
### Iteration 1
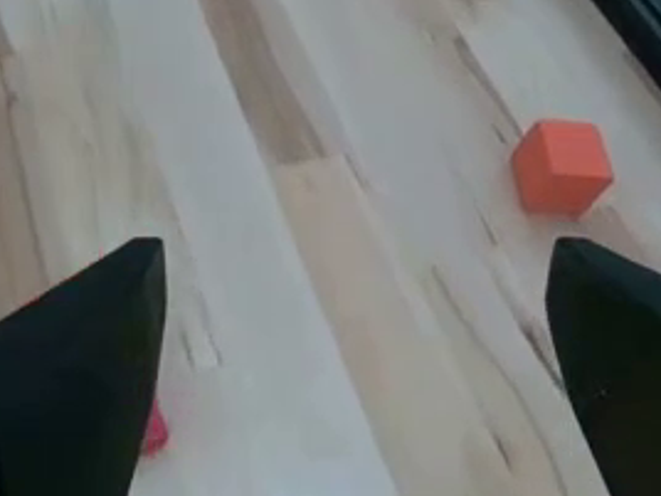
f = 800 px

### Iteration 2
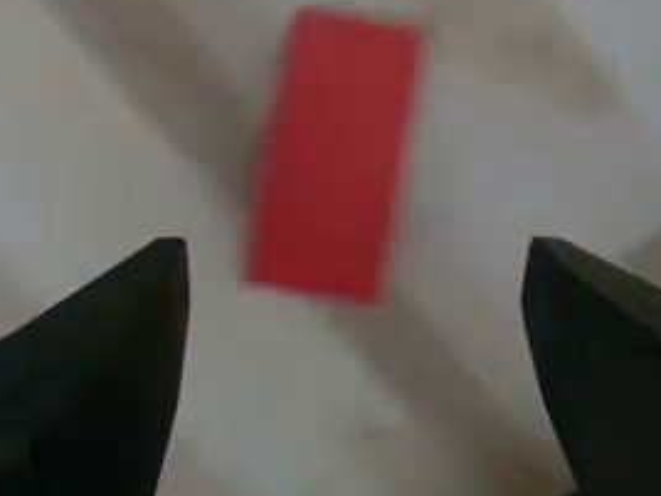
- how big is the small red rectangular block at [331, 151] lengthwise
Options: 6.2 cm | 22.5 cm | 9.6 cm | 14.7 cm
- 6.2 cm
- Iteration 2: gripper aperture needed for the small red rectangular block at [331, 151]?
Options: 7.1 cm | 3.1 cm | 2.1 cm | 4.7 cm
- 3.1 cm
